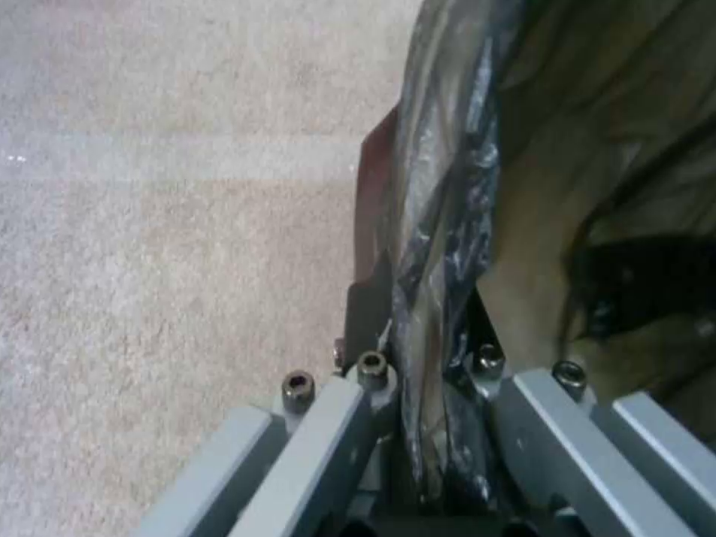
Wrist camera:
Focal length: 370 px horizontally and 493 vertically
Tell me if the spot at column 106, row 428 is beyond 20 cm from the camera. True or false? true
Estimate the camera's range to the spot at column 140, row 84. ~41.0 cm
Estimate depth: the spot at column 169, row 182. ~36.8 cm
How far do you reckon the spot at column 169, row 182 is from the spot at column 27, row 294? ~14.0 cm
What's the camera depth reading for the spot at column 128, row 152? ~37.6 cm
